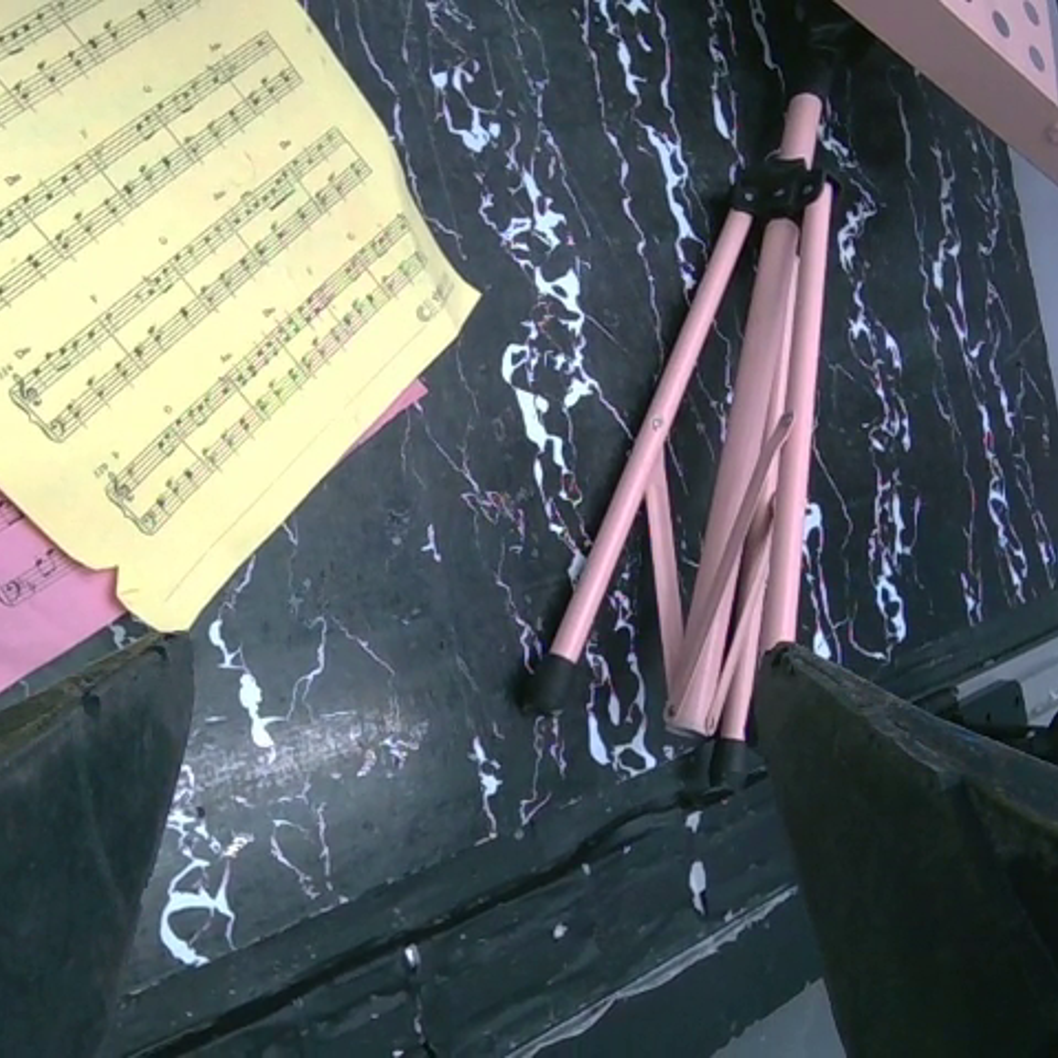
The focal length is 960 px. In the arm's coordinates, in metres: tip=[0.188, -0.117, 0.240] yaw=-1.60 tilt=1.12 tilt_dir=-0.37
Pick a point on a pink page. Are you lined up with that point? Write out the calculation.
Pink page: pixel (18, 605)
Spot straight below the gripper: (101, 657)
Error right in the picture ~ -0.033 m
Error up in the picture ~ 0.016 m
Picture right, in the arm's axes = (cos(yaw), sin(yaw)) = (cos(-1.60), sin(-1.60)) = (-0.029, -1.000)
Picture up, in the arm's axes = (-sin(yaw), cos(yaw)) = (1.000, -0.029)
Move = error right * picture right + error up * picture up = -0.033 * (-0.029, -1.000) + 0.016 * (1.000, -0.029) = (0.017, 0.033) m
Goal = tip + move = (0.188, -0.117) + (0.017, 0.033) = (0.205, -0.084) m
Length of the move = sqrt(0.017**2 + 0.033**2) = 0.037 m
Lined up (within 0.02 m)? 0.037 >= 0.02, so no
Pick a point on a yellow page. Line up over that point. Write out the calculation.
Yellow page: pixel (65, 192)
Spot straight below the gripper: (101, 657)
Error right in the picture ~ -0.029 m
Error up in the picture ~ 0.149 m
Picture right, in the arm's axes = (cos(yaw), sin(yaw)) = (cos(-1.60), sin(-1.60)) = (-0.029, -1.000)
Picture up, in the arm's axes = (-sin(yaw), cos(yaw)) = (1.000, -0.029)
Move = error right * picture right + error up * picture up = -0.029 * (-0.029, -1.000) + 0.149 * (1.000, -0.029) = (0.150, 0.025) m
Goal = tip + move = (0.188, -0.117) + (0.150, 0.025) = (0.338, -0.092) m
Length of the move = sqrt(0.150**2 + 0.025**2) = 0.152 m
Lined up before the move (within 0.02 m)? 0.152 >= 0.02, so no
